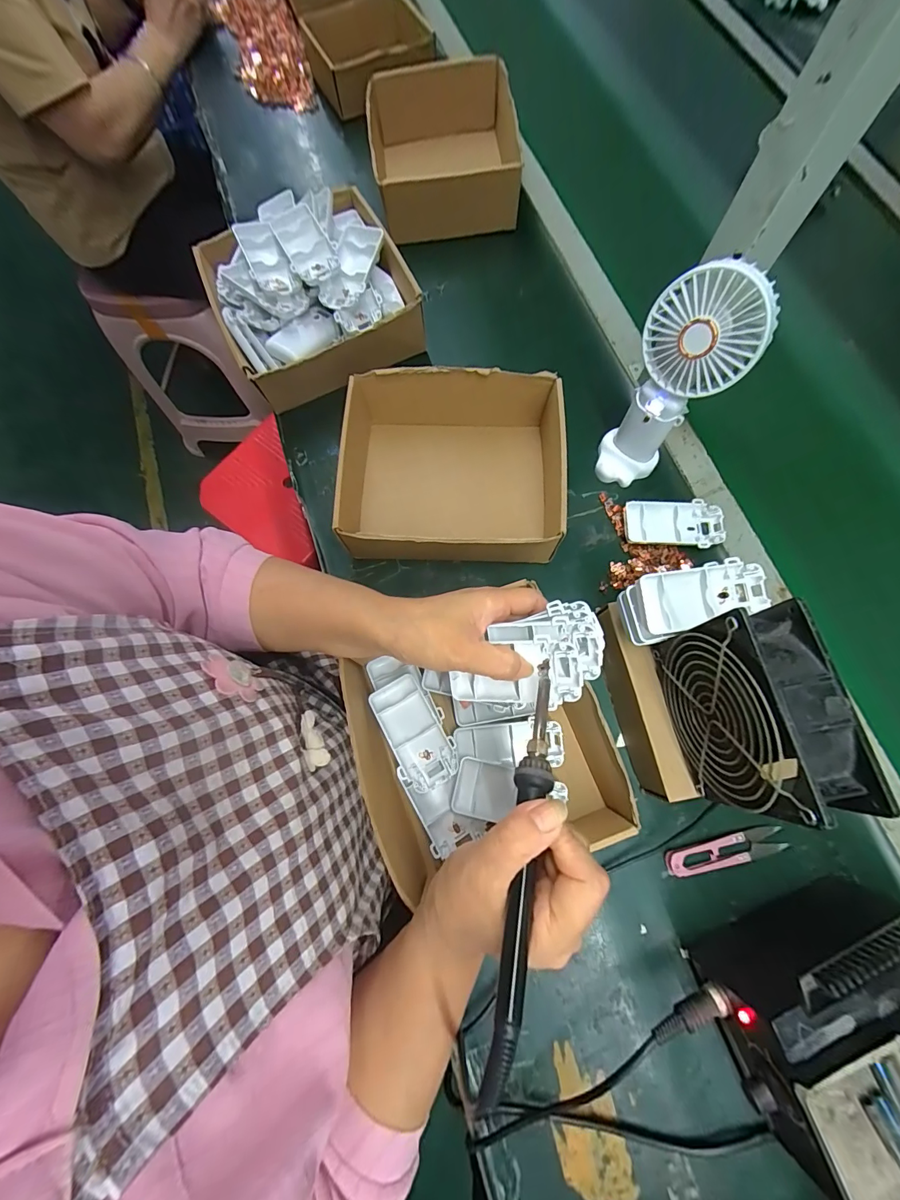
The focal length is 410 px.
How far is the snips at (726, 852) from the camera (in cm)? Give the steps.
Opposite edges: (668, 874), (785, 842)
Physical span ≈ 10.3 cm
Span in pixels = √((785 - 668)² + (874 - 842)²) = 121 px
Depth = focal length · physical span / span in pixels = 410 · 10.3 / 121 = 34.9 cm
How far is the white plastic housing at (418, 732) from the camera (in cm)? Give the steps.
Opposite edges: (390, 681), (438, 782)
Physical span ≈ 9.7 cm
Span in pixels = √((438 - 390)² + (782 - 681)²) = 112 px
Depth = focal length · physical span / span in pixels = 410 · 9.7 / 112 = 35.5 cm
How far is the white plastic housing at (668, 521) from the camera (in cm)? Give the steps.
Opposite edges: (623, 524), (724, 524)
Physical span ≈ 10.3 cm
Span in pixels = 724 - 623 = 101 px
Depth = focal length · physical span / span in pixels = 410 · 10.3 / 101 = 41.8 cm
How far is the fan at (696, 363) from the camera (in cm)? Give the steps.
Opposite edges: (773, 283), (595, 467)
Physical span ≈ 22.7 cm
Span in pixels = √((773 - 595)² + (467 - 283)²) = 256 px
Depth = focal length · physical span / span in pixels = 410 · 22.7 / 256 = 36.4 cm
